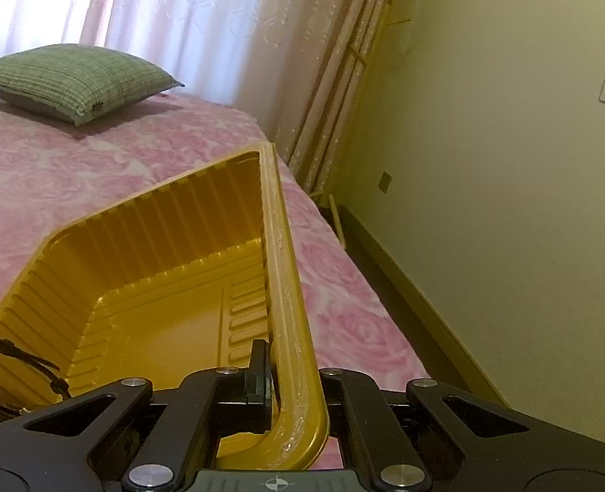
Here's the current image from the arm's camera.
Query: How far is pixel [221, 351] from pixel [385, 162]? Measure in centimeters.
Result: roughly 194.9 centimeters
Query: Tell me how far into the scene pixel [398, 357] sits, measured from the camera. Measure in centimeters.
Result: 39.0 centimeters, roughly.
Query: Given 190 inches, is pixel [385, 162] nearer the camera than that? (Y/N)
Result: Y
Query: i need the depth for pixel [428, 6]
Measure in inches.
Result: Roughly 70.2 inches.
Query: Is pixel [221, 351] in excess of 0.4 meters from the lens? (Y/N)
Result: N
